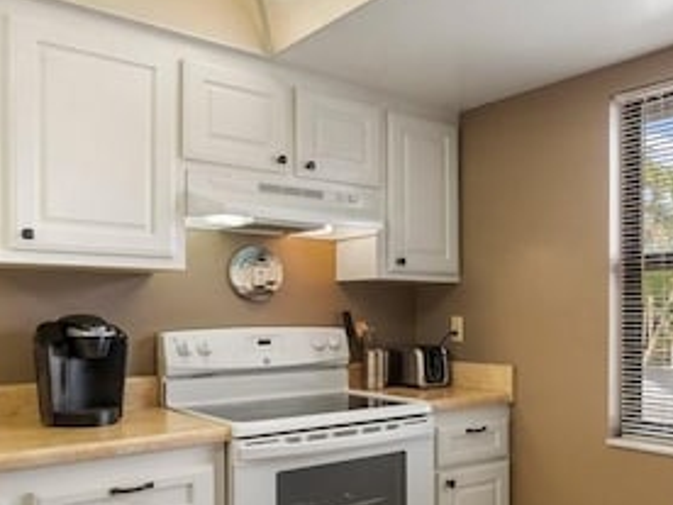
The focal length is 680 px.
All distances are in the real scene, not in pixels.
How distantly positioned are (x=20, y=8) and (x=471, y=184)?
1.79 meters

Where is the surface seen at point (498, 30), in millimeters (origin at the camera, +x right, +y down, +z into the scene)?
(557, -737, 2320)

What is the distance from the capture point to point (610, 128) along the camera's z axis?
2.57m

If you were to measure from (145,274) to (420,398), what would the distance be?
3.77ft

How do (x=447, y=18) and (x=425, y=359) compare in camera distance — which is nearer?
(x=447, y=18)

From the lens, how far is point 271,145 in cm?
272

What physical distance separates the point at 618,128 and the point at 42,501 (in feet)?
7.48

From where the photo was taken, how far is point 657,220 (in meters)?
2.42

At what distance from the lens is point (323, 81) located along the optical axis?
2.86 metres

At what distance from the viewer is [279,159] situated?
2733 millimetres

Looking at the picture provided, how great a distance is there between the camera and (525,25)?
89.5 inches

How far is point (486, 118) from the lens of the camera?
3116 mm

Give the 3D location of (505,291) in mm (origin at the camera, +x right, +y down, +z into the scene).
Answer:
(756, 174, 2929)

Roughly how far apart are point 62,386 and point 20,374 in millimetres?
312

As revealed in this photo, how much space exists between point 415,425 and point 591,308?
0.83 m

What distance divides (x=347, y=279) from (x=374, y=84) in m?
0.85

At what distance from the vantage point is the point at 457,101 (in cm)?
309

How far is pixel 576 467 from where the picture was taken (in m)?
2.53

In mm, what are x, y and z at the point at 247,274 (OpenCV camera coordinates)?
(-343, 104, 2955)

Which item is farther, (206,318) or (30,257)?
(206,318)

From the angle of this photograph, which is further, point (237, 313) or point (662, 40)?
point (237, 313)
